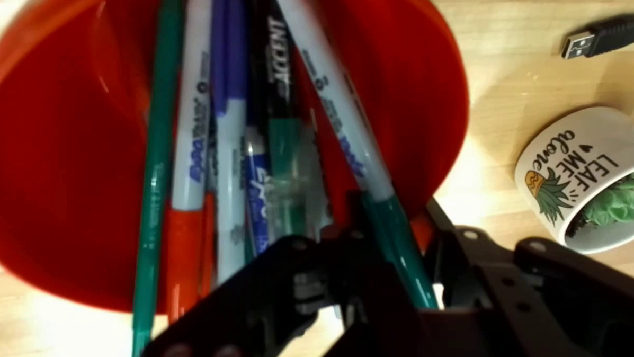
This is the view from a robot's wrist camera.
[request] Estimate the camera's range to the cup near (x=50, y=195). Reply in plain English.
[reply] The camera is separated from the cup near (x=50, y=195) by 14.3 cm.
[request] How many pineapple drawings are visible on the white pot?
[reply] One
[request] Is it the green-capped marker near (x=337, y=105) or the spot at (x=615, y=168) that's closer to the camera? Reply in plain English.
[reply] In the comparison between the green-capped marker near (x=337, y=105) and the spot at (x=615, y=168), the closer to the camera is the green-capped marker near (x=337, y=105).
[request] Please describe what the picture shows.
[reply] A dark robotic gripper is positioned over a red container of markers and pens on a light wooden surface, with a small decorated plant pot to the right.
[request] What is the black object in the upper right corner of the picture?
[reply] A USB connector
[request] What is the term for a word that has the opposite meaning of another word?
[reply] An antonym
